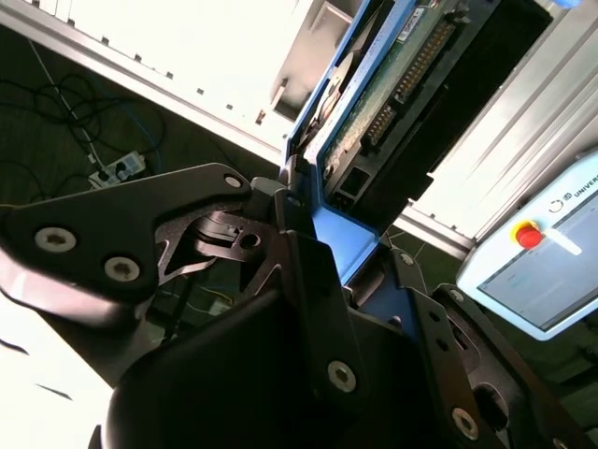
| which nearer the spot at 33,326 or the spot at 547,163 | the spot at 33,326 |
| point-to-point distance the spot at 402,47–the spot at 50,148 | 1563 mm |
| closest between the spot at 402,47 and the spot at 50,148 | the spot at 402,47 |
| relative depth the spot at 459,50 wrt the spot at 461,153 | -376 mm |
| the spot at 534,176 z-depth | 494 mm |
